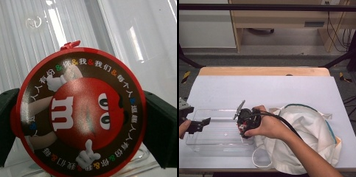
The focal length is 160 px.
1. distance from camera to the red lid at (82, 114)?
Around 2.6 inches.
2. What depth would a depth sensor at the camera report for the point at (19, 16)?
Around 6.0 inches.
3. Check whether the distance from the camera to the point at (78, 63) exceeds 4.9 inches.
Nope.
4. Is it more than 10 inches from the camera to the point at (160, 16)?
Nope.
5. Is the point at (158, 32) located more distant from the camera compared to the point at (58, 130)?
Yep.
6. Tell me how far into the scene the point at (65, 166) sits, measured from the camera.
Around 2.6 inches.
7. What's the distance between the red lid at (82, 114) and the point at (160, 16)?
Around 6.9 inches.
